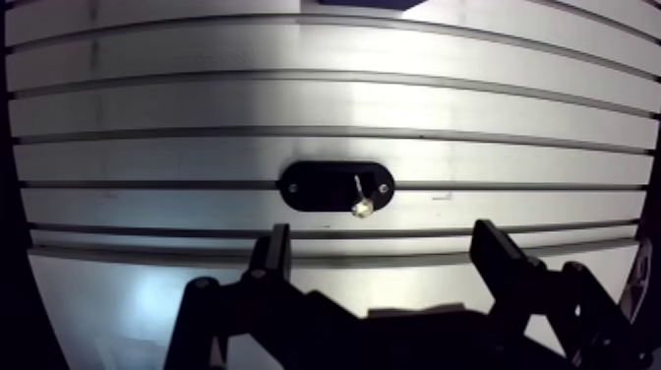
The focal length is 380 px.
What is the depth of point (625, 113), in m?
0.341
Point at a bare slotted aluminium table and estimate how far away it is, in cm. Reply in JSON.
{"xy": [197, 89], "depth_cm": 31.5}
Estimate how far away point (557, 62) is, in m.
0.320
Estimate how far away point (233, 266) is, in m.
0.365
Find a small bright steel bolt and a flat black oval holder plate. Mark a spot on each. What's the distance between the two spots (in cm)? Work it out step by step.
Small bright steel bolt: pixel (363, 202), depth ≈ 30.2 cm
Flat black oval holder plate: pixel (316, 185), depth ≈ 33.7 cm
Offset across the image ≈ 4.0 cm
Depth offset = 33.7 − 30.2 = 3.5 cm
Distance = √(offset across the image² + depth offset²) = √(4.0² + 3.5²) = 5.3 cm
